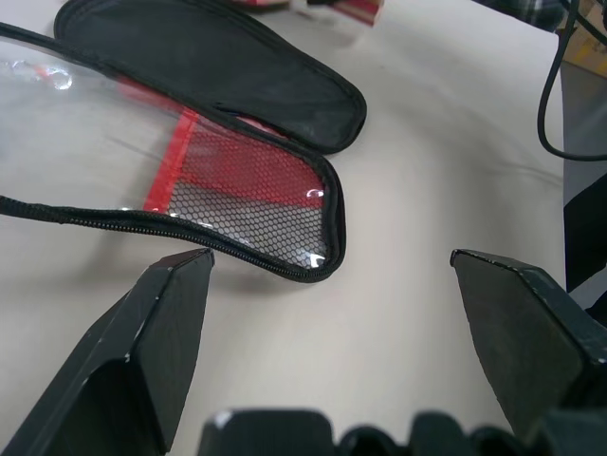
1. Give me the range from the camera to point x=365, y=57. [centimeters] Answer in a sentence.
Measured from the camera, point x=365, y=57 is 37.1 cm away.
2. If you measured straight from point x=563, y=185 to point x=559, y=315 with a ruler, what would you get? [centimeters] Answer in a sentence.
Going straight from point x=563, y=185 to point x=559, y=315 covers 31.5 cm.
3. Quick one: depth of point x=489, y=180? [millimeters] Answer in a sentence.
The distance from the camera to point x=489, y=180 is 301 mm.
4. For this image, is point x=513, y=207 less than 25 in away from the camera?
Yes
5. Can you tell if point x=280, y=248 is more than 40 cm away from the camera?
No
